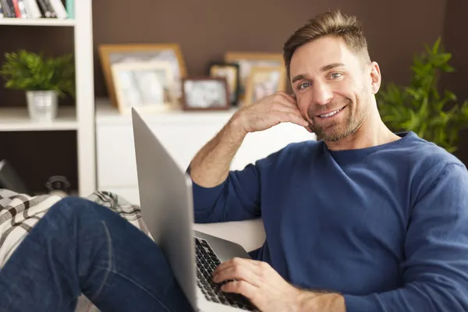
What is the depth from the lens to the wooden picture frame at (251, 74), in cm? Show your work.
Edges: (224, 60), (283, 60)
Physical size across the view: about 31.4 cm
Size in the image = 283 - 224 = 59 px
Focal length: about 650 px
Distance from the camera = focal length * physical size / size in the image = 650 * 31.4 / 59 = 345.9 cm
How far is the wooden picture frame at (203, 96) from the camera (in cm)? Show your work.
Edges: (181, 93), (229, 93)
Physical size across the view: about 23.5 cm
Size in the image = 229 - 181 = 48 px
Distance from the camera = focal length * physical size / size in the image = 650 * 23.5 / 48 = 318.2 cm
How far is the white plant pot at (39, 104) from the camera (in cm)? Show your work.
Edges: (27, 105), (57, 105)
Physical size across the view: about 13.9 cm
Size in the image = 57 - 27 = 30 px
Distance from the camera = focal length * physical size / size in the image = 650 * 13.9 / 30 = 301.2 cm
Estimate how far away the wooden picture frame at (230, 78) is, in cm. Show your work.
Edges: (232, 63), (232, 105)
Physical size across the view: about 21.8 cm
Size in the image = 105 - 63 = 42 px
Distance from the camera = focal length * physical size / size in the image = 650 * 21.8 / 42 = 337.4 cm
